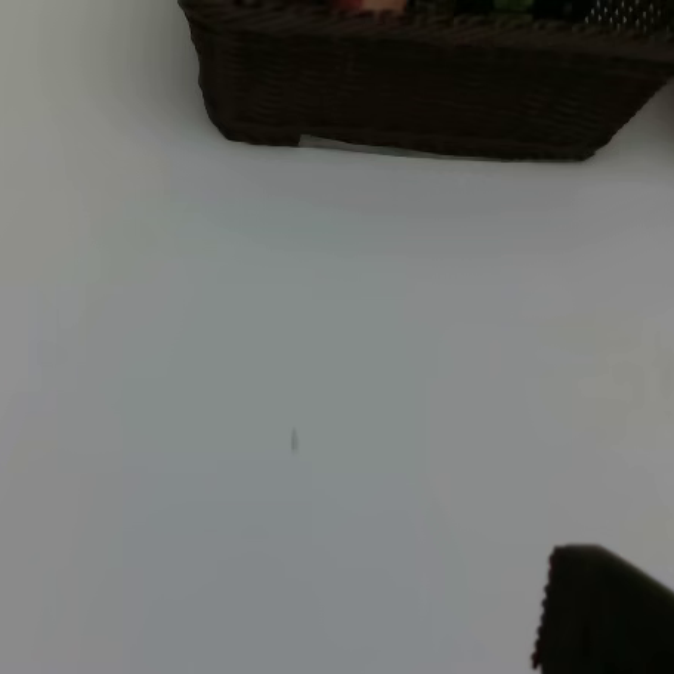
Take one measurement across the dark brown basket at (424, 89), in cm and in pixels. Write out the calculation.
True size ≈ 24.4 cm
Opposite edges: (198, 80), (670, 80)
Apparent size = 670 - 198 = 472 px
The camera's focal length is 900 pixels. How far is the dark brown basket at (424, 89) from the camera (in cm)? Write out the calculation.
Depth = focal length * true size / apparent size = 900 * 24.4 / 472 = 46.5 cm
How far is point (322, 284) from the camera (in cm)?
47.0
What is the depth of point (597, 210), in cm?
51.4
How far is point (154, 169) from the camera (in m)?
0.51
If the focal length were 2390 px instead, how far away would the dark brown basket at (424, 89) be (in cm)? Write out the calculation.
Depth = focal length * true size / apparent size = 2390 * 24.4 / 472 = 123.6 cm
